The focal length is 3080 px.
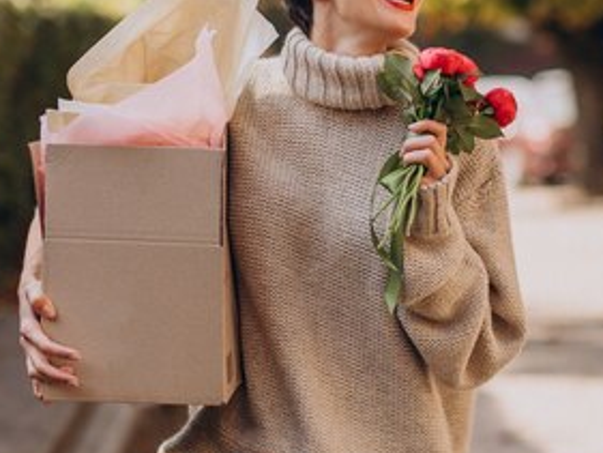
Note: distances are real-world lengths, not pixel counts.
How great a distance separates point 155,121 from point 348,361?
0.57m

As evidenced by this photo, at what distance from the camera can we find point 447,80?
5210mm

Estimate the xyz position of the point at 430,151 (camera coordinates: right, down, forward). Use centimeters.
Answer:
(22, -13, 518)

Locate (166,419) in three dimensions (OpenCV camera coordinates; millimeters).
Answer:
(-670, 958, 15343)

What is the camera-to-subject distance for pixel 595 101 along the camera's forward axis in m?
43.9

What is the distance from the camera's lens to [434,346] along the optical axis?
17.8 feet

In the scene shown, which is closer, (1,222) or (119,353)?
(119,353)

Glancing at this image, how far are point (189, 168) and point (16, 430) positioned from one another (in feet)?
23.0

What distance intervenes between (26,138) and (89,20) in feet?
11.6

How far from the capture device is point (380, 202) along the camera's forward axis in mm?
5355

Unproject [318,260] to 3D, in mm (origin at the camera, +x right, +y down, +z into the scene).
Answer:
(31, 61, 5511)

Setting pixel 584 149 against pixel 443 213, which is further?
pixel 584 149

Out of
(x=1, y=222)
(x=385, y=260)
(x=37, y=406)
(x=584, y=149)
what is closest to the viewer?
(x=385, y=260)

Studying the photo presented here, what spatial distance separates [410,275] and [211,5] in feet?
2.52

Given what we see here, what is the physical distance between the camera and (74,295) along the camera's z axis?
5493 millimetres

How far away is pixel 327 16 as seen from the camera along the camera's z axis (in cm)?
569

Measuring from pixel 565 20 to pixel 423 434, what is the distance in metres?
33.8

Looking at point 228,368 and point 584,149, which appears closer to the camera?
point 228,368

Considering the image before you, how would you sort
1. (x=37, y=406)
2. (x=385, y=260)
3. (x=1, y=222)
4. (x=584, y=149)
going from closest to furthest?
(x=385, y=260) → (x=37, y=406) → (x=1, y=222) → (x=584, y=149)

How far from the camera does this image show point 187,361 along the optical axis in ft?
17.8

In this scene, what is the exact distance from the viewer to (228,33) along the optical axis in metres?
5.70

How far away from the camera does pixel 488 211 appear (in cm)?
569

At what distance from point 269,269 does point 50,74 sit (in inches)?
610
